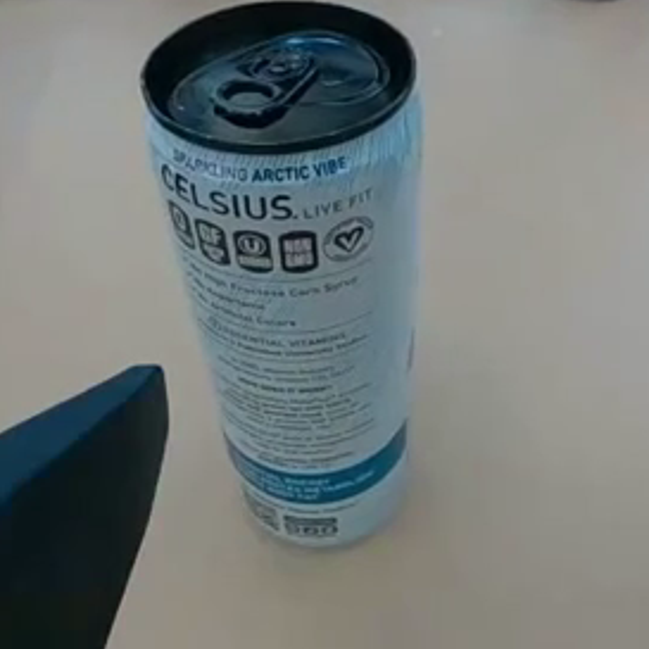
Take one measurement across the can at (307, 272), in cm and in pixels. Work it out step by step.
Real span ~ 4.9 cm
Edge pixels: (187, 286), (416, 260)
Apparent span = sqrt((416 - 187)**2 + (286 - 260)**2) = 230 px
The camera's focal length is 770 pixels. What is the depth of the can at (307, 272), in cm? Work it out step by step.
Distance = focal length * real span / apparent span = 770 * 4.9 / 230 = 16.4 cm
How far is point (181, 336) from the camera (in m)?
0.304
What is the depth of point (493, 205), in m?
0.361
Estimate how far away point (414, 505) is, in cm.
25.2
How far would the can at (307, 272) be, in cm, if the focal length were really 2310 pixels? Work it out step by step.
Distance = focal length * real span / apparent span = 2310 * 4.9 / 230 = 49.2 cm
